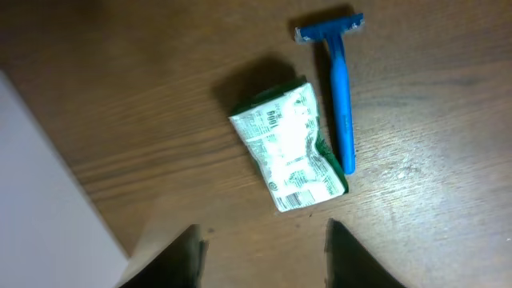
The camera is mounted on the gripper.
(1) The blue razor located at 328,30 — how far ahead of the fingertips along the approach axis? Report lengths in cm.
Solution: ~10.6 cm.
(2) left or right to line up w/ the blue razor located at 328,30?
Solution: Right.
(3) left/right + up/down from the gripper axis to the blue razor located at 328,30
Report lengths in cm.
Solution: Right 4.6 cm / up 6.8 cm.
